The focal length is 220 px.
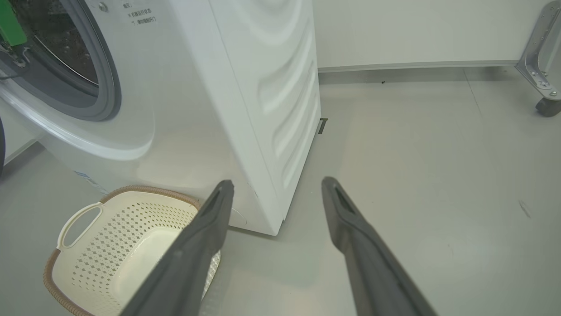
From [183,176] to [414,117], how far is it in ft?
2.17

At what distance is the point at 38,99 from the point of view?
0.39 meters

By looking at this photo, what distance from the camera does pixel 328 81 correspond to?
3.019 ft

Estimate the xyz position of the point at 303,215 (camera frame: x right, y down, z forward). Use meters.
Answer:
(0.053, 0.130, 0.513)

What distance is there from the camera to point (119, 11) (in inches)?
7.32

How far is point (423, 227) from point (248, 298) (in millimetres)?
364

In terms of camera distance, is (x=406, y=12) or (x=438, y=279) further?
(x=406, y=12)

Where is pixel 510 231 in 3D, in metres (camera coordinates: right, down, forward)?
(0.430, 0.138, 0.404)

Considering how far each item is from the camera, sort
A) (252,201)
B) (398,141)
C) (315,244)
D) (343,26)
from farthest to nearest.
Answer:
(343,26) → (398,141) → (315,244) → (252,201)

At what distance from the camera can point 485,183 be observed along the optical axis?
0.48 meters

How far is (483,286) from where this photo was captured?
0.35 metres

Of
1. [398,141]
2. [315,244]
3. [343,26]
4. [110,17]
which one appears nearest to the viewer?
[110,17]

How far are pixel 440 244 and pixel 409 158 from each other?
22.4 centimetres

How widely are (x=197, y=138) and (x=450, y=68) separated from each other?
94.8 centimetres

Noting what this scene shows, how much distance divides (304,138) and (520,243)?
1.493 feet

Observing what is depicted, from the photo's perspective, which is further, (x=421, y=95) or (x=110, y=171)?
(x=421, y=95)

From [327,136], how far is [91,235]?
63.0 cm

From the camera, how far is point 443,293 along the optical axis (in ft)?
1.18

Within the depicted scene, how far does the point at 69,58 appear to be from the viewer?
0.41 meters

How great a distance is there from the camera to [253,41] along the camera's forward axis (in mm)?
287

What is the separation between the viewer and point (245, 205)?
0.39 meters

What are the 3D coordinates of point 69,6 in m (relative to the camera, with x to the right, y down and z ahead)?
(-0.219, -0.157, 0.217)

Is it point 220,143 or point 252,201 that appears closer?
point 220,143
